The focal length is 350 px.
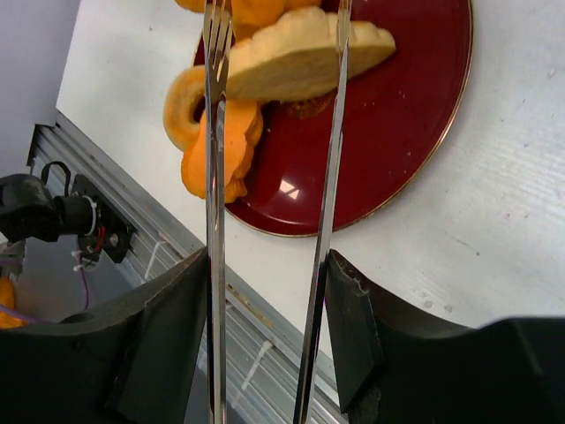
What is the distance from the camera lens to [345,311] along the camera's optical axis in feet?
0.33

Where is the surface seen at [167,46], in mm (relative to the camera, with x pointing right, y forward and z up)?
(-161, 478, 238)

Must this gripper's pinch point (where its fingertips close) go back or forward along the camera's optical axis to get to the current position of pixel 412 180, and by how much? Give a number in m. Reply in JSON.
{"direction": "forward", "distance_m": 0.136}

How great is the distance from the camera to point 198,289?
122mm

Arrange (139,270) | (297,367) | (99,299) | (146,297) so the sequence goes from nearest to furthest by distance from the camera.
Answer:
(146,297) → (297,367) → (139,270) → (99,299)

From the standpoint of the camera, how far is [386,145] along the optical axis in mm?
295

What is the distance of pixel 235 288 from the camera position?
1.372 ft

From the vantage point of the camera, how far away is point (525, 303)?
24.0 centimetres

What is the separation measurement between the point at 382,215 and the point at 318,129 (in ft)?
0.34

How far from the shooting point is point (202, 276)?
12.8 centimetres

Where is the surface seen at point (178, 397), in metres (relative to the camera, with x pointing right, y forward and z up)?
(-0.031, 0.101, -0.053)

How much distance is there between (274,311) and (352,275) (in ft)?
0.92

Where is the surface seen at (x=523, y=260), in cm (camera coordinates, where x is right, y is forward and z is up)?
(16.9, 24.1, -3.0)

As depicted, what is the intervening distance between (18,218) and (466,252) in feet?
1.74

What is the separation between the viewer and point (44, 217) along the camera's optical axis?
0.48 meters

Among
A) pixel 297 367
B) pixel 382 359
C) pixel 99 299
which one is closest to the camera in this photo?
pixel 382 359

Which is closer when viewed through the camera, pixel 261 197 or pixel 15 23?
pixel 261 197

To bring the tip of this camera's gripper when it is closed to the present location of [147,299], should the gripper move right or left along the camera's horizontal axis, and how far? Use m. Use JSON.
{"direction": "left", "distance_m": 0.028}

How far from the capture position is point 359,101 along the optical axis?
30.9cm

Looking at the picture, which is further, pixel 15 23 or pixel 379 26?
pixel 15 23

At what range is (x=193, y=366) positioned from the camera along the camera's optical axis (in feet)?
0.38

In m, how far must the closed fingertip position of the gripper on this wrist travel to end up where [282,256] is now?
0.21

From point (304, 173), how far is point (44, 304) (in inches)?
26.22

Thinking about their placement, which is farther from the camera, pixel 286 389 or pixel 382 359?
pixel 286 389

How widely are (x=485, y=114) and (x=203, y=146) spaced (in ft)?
0.81

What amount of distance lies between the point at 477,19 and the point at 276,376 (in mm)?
374

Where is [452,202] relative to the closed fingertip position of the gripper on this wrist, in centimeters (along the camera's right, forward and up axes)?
(13.9, 11.9, 2.8)
